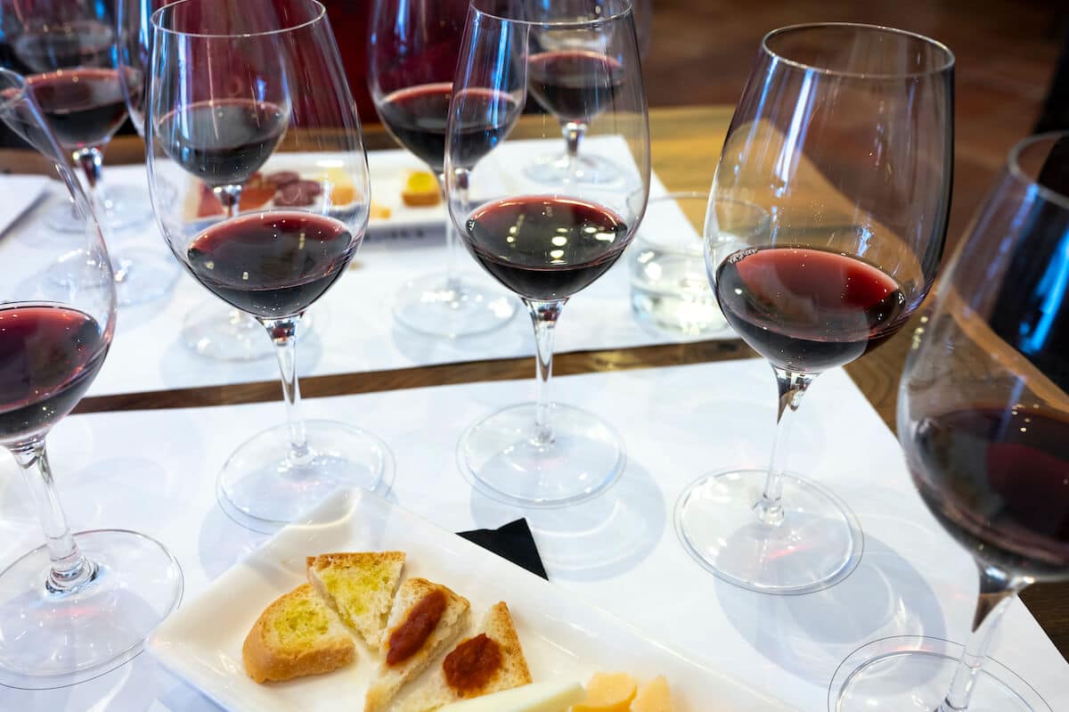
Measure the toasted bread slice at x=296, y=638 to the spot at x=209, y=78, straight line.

About 210 millimetres

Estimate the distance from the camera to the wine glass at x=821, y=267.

About 478 millimetres

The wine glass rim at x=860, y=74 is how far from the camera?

About 466 millimetres

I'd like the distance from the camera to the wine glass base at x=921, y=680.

About 457 millimetres

